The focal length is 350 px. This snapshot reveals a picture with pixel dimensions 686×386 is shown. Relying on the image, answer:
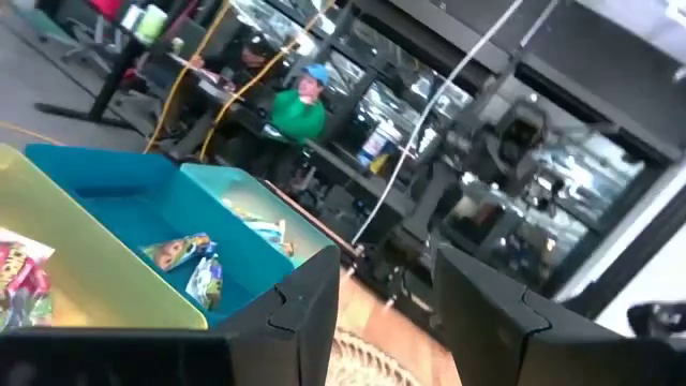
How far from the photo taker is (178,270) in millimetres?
411

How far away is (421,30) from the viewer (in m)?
3.414

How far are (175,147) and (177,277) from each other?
2.721 m

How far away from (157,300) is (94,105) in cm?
330.7

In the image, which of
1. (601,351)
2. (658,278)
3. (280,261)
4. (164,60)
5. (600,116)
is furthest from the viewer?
(600,116)

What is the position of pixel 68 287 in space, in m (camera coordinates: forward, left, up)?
(0.293, 0.237, -0.078)

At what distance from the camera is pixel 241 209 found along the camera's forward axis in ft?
2.244

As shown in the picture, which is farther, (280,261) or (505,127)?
(505,127)

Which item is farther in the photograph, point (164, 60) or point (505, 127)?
point (164, 60)

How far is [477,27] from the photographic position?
10.733 feet

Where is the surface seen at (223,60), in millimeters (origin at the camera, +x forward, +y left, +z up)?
(2778, 987, 1097)

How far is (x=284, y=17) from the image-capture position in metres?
3.587

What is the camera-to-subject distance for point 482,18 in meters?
3.262

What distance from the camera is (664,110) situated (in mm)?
2936

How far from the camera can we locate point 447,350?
739 millimetres

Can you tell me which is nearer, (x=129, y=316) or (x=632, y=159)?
(x=129, y=316)

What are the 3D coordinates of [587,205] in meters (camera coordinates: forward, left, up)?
(3.303, -2.324, -0.081)

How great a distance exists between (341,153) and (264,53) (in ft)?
6.181

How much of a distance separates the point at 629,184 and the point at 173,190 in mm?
3952

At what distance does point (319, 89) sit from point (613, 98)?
102.12 inches

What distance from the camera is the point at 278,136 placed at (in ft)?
7.690

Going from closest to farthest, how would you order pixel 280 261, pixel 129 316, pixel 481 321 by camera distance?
pixel 481 321
pixel 129 316
pixel 280 261

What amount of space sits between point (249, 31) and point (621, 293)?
3.140 metres
